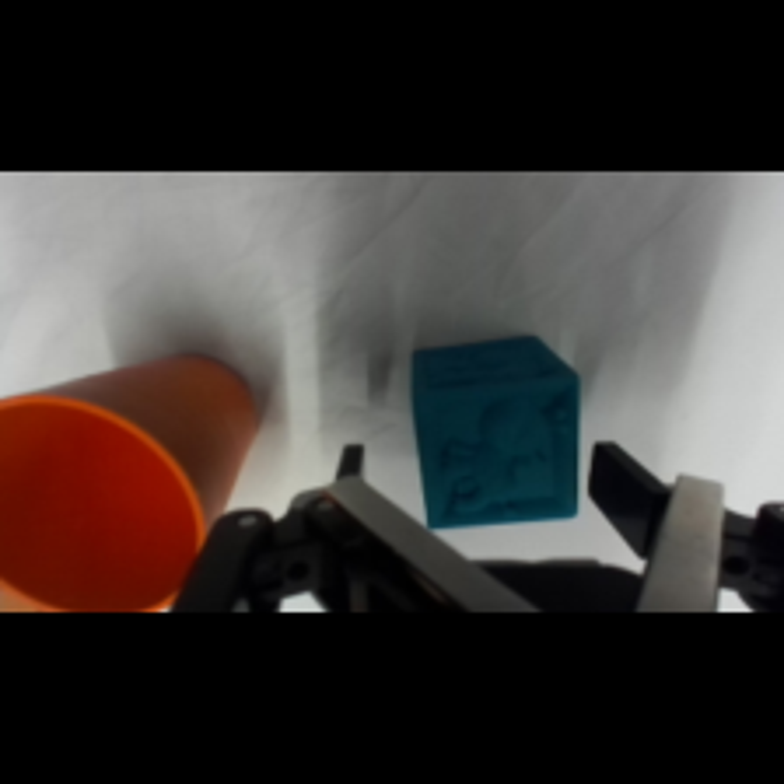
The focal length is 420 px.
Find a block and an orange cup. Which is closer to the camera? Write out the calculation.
Block: pixel (495, 425), depth ≈ 14.2 cm
Orange cup: pixel (113, 484), depth ≈ 17.7 cm
Comparison: 14.2 < 17.7
Closer to the camera: block
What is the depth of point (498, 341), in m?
0.18
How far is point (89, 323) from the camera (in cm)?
18.6
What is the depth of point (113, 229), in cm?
17.3
